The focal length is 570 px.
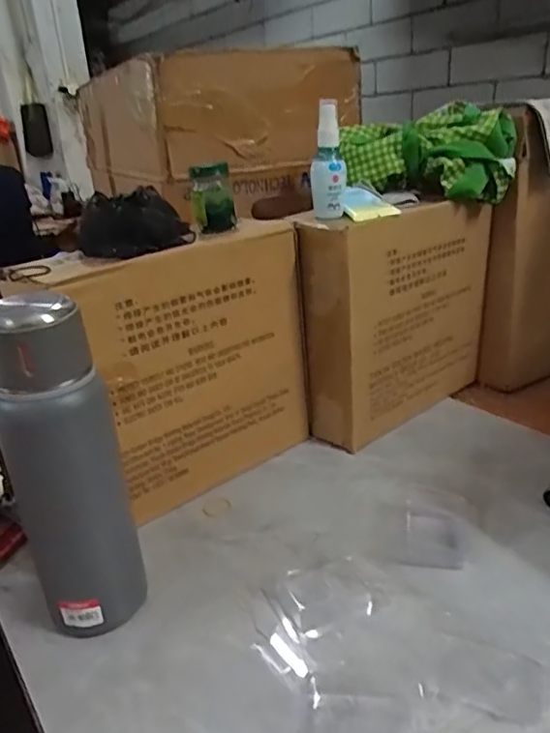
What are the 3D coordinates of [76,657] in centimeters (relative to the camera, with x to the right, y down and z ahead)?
(-15.8, 23.2, 45.4)

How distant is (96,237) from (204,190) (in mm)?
126

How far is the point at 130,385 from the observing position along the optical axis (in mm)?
538

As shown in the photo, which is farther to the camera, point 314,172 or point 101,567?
point 314,172

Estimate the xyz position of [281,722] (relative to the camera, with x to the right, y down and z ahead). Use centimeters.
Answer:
(0.4, 24.1, 38.5)

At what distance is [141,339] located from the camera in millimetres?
539

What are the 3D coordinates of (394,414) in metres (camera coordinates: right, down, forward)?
(0.153, 0.061, 0.728)

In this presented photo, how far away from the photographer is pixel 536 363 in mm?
846

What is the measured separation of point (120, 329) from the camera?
0.52 m

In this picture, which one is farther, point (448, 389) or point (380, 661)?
point (448, 389)

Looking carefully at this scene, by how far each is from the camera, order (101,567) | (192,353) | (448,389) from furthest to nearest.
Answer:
(448,389), (192,353), (101,567)

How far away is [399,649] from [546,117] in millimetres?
634

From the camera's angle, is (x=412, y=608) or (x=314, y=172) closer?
(x=412, y=608)

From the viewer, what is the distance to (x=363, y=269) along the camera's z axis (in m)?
0.62

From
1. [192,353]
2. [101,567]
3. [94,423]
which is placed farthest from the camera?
[192,353]

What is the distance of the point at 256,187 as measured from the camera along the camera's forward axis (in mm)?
816

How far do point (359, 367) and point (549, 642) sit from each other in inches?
12.89

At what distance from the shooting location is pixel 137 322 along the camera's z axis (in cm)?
53.2

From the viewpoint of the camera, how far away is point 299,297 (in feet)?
2.15

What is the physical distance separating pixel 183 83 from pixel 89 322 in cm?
42.0

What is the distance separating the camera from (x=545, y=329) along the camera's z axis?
836mm

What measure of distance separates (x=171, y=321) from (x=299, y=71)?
0.49m

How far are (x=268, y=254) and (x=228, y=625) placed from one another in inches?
14.34
